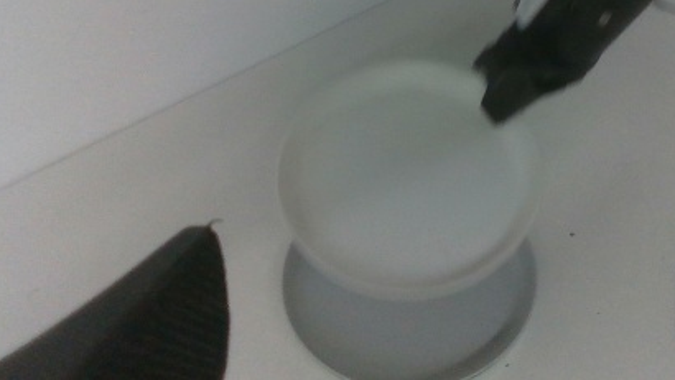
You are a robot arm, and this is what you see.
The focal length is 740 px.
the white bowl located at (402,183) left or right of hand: left
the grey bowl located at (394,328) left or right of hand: left
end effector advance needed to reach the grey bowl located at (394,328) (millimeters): 329
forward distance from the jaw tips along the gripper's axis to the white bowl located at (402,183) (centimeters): 37.3
